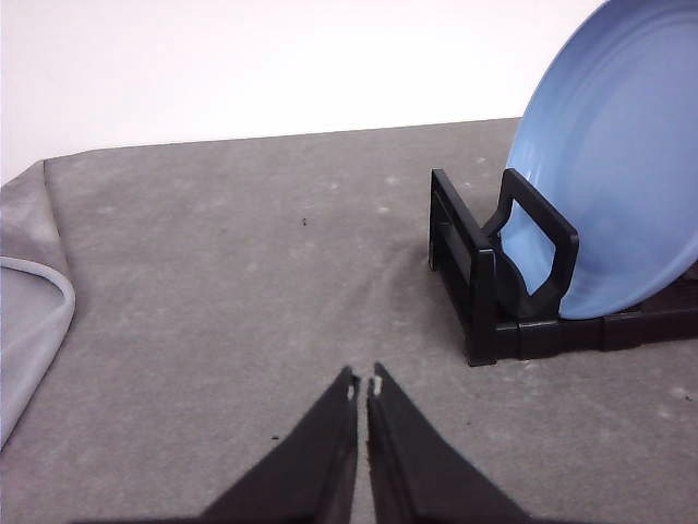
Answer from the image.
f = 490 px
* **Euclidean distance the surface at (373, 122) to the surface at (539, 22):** 24.9 centimeters
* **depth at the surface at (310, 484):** 7.4 centimeters
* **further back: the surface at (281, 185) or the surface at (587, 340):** the surface at (281, 185)
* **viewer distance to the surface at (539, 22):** 64.9 centimeters
